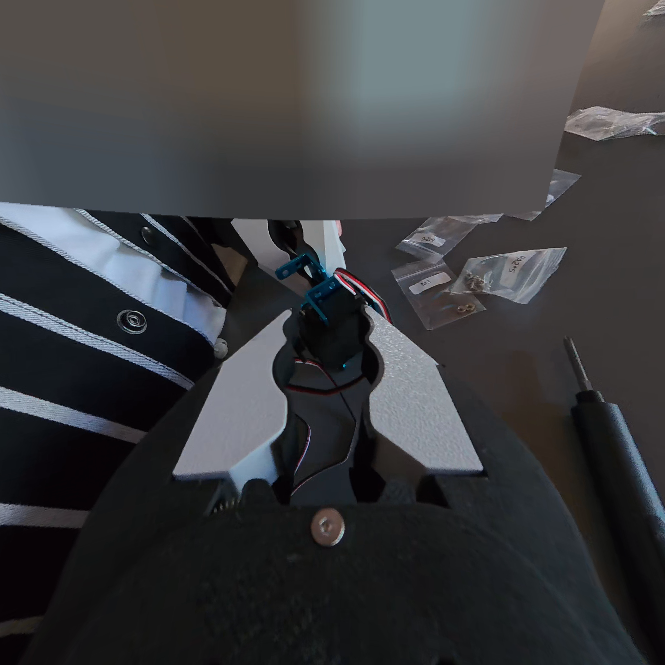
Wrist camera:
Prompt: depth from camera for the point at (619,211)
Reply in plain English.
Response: The point at (619,211) has a depth from the camera of 19.1 centimeters.

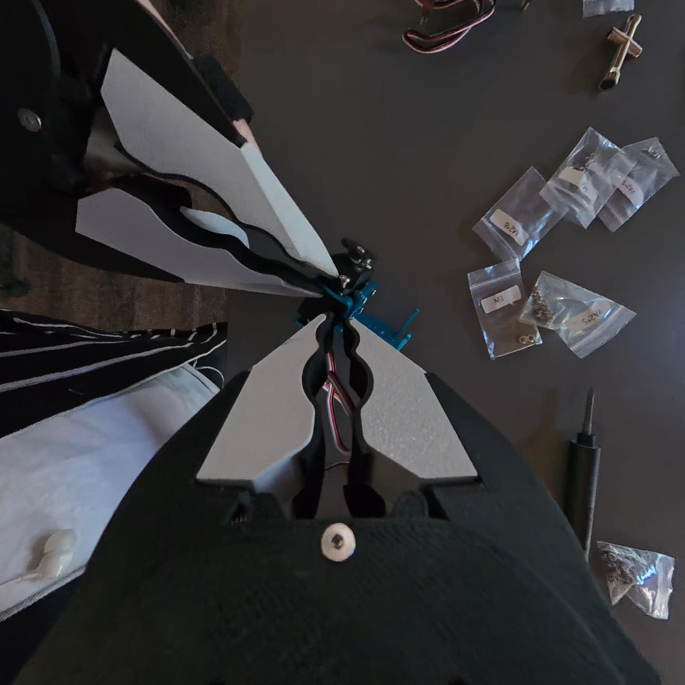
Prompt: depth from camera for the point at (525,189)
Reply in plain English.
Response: The point at (525,189) has a depth from the camera of 20.1 centimeters.

